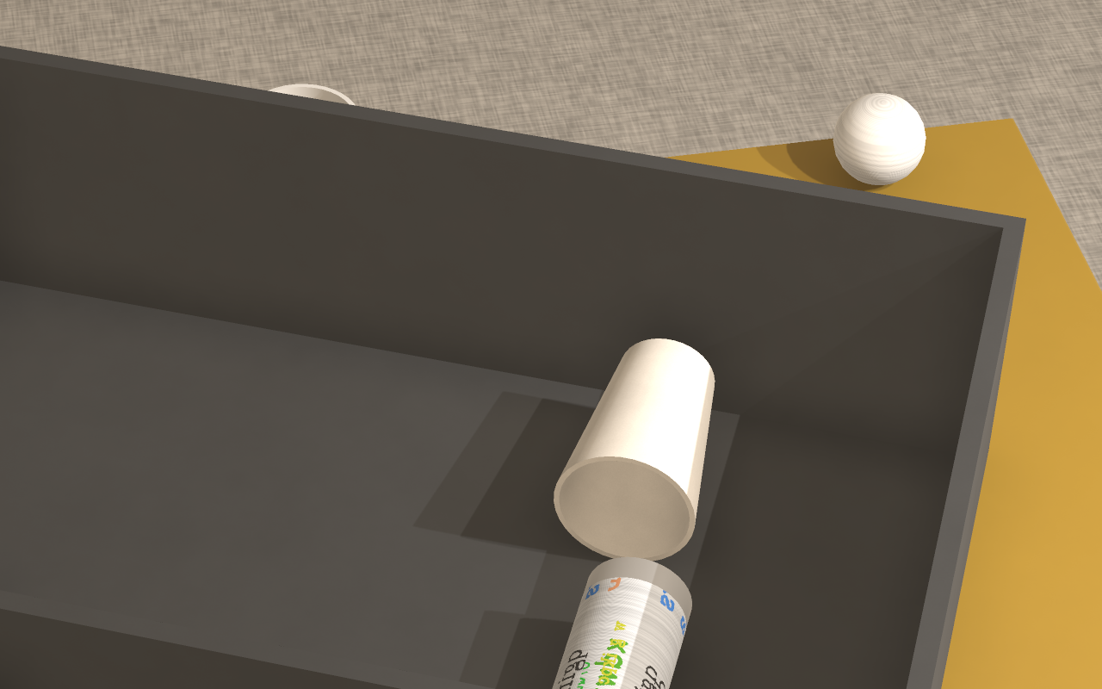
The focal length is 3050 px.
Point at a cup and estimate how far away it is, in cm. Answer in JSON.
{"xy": [648, 433], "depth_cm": 161.5}
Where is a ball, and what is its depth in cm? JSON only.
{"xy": [879, 139], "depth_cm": 185.6}
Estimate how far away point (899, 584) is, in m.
1.639
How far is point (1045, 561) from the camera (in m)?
1.658
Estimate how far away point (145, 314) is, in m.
1.787
